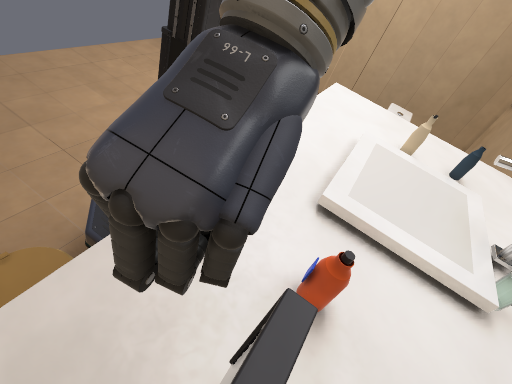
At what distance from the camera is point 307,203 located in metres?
0.84

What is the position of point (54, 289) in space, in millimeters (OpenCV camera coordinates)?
(-331, 160, 476)

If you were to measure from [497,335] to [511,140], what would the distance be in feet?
7.44

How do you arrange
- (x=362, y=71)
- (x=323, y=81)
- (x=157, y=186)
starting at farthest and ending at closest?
(x=323, y=81), (x=362, y=71), (x=157, y=186)

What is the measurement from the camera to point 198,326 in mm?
506

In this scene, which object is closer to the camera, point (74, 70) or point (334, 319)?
point (334, 319)

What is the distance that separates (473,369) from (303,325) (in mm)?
692

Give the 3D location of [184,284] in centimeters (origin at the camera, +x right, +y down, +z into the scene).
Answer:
(-3.4, 4.4, 13.9)

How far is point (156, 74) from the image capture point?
2.86 meters

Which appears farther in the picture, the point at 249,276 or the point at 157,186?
the point at 249,276

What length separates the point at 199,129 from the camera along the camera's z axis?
11.3 cm

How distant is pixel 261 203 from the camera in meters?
0.12

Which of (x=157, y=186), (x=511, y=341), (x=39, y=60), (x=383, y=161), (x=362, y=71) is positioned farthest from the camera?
(x=362, y=71)

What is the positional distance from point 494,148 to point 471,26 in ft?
3.71

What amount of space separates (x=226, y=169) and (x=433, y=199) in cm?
105.6

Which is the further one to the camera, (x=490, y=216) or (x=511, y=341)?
(x=490, y=216)

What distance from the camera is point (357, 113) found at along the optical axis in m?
1.47

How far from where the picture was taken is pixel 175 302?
0.52 metres

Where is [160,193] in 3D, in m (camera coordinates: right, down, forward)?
(-0.035, 0.001, 0.106)

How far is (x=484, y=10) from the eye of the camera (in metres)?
2.52

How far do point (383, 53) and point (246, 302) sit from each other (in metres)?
3.28

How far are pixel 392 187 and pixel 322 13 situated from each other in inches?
36.41

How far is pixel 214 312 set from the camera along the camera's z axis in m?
0.53
